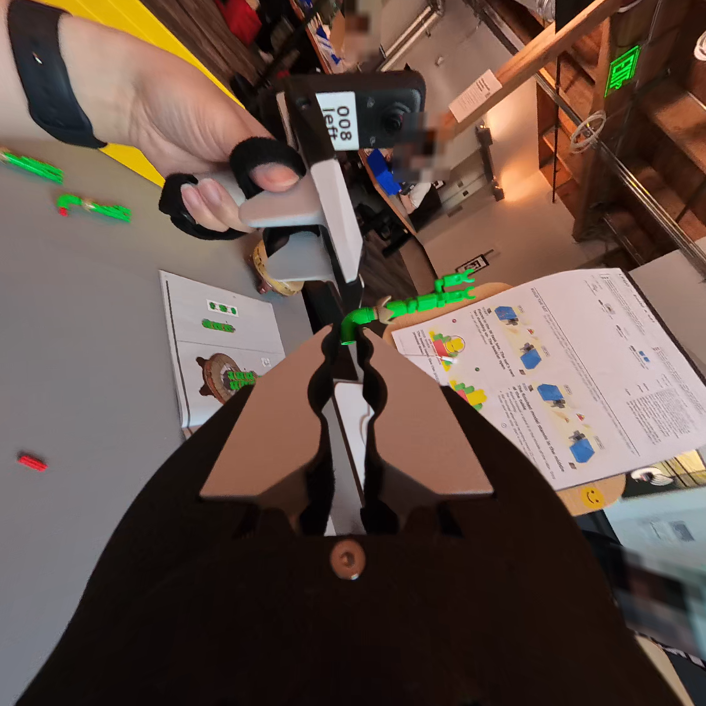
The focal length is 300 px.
Which lies at a shorter distance from the camera: the spot at (387, 687) or the grey table @ (76, 343)?
The spot at (387, 687) sits closer.
The printed sheet @ (554, 363) to the grey table @ (76, 343), how far?
Estimated: 55.4 centimeters.
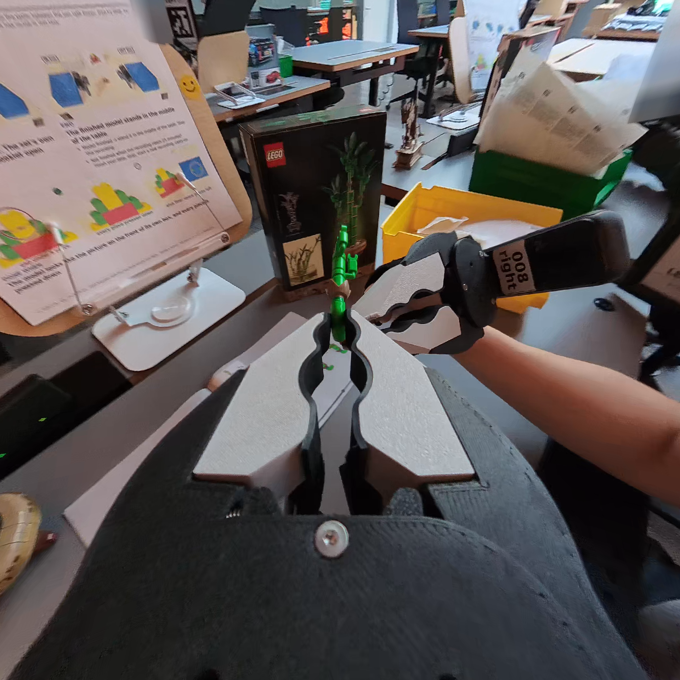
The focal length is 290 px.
Which lies at a shorter distance from the camera: the green crate @ (544, 180) or the spot at (619, 578)?
The spot at (619, 578) sits closer.
The stand @ (110, 147) to the green lego stalk @ (340, 257), how far?
Estimated: 35.9 centimeters.
